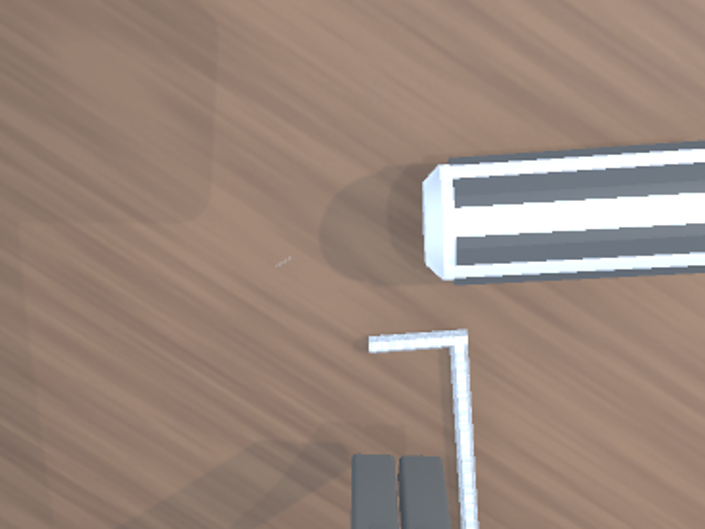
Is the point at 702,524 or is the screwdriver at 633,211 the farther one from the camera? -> point at 702,524
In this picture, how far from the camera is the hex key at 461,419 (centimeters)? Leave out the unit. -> 16
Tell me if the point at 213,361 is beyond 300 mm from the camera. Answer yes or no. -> no
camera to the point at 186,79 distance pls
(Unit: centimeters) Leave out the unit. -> 15
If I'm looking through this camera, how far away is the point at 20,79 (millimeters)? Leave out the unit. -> 154
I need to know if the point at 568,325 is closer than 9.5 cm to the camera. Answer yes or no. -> no
